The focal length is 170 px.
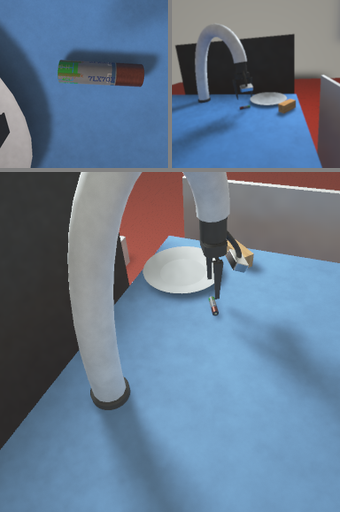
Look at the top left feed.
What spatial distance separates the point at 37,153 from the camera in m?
0.19

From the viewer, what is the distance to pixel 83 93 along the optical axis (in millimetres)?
154

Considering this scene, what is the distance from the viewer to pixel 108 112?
161 millimetres

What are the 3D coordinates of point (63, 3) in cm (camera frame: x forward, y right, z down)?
(12.2, -1.5, -5.8)

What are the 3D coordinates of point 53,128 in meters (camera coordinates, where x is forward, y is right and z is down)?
(0.173, -0.030, 0.043)

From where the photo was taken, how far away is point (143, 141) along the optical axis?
174mm

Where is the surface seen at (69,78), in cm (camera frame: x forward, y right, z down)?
(12.8, -1.0, -0.4)

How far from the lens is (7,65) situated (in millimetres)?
147

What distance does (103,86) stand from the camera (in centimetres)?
14.9

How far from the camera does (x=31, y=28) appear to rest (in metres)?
0.13

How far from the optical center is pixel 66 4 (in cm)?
12.2

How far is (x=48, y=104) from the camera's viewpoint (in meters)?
0.16
